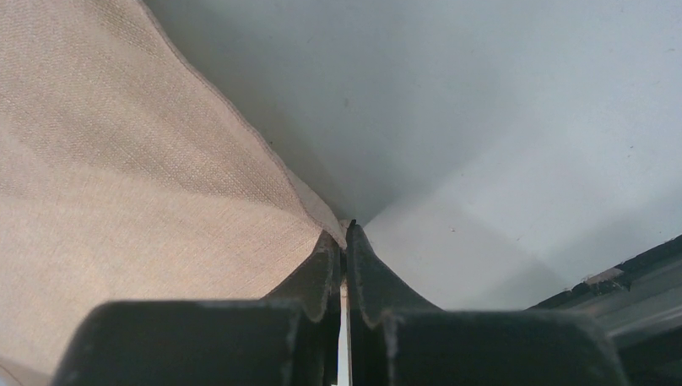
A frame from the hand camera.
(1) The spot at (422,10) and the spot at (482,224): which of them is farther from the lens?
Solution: the spot at (482,224)
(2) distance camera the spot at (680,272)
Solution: roughly 0.138 m
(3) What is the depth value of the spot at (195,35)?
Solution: roughly 0.120 m
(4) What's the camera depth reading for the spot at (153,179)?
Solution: roughly 0.164 m
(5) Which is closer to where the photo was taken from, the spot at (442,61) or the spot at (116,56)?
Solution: the spot at (442,61)
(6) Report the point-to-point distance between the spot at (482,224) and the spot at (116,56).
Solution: roughly 0.149 m
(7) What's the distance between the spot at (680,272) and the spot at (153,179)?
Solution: roughly 0.222 m
